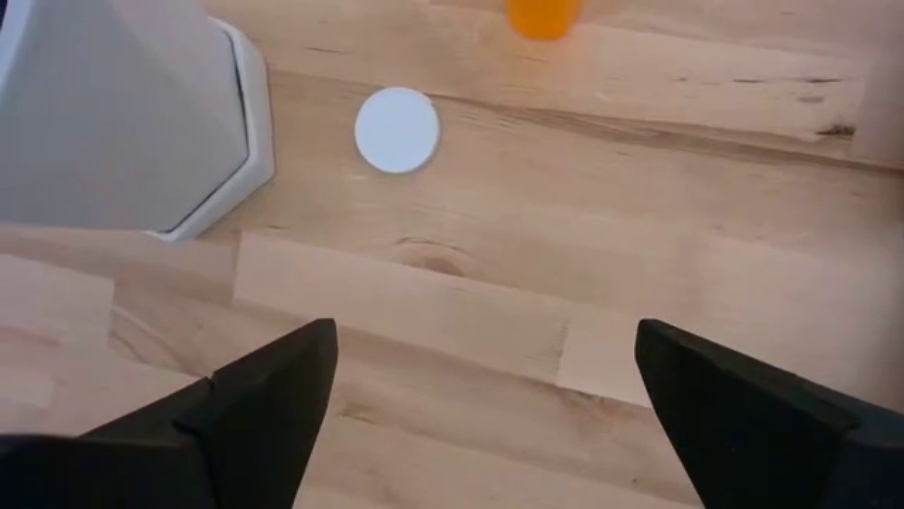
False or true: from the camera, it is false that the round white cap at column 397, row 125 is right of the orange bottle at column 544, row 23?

true

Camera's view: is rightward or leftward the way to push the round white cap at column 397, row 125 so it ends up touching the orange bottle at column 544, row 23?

rightward

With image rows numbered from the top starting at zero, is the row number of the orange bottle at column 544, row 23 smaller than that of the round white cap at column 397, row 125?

yes

